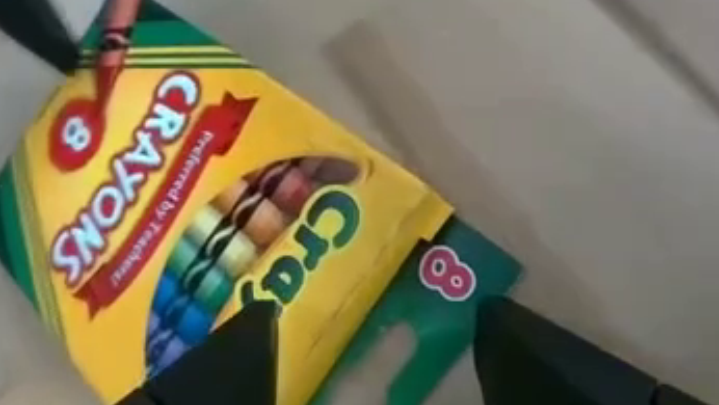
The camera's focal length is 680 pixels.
Input: I need to know if the spot at (383,109) is closer than 0.05 m to the camera.
A. Yes
B. No
Output: B
Input: What distance is the spot at (690,175) from the camera at?
A. 0.05 m
B. 0.10 m
C. 0.01 m
D. 0.03 m
Output: B
Input: Compute the depth of the spot at (595,190) in camera coordinates.
A. 0.05 m
B. 0.11 m
C. 0.07 m
D. 0.04 m
Output: B
Input: The spot at (717,235) is how far from the camera?
A. 0.10 m
B. 0.06 m
Output: A
Input: How far is the spot at (535,187) from me, looking through this camera?
A. 0.05 m
B. 0.11 m
Output: B
Input: Tell me the distance from the viewpoint to the spot at (244,291).
A. 0.07 m
B. 0.16 m
C. 0.11 m
D. 0.24 m
Output: C
Input: the depth at the spot at (146,219)?
A. 0.40 m
B. 0.12 m
C. 0.22 m
Output: B
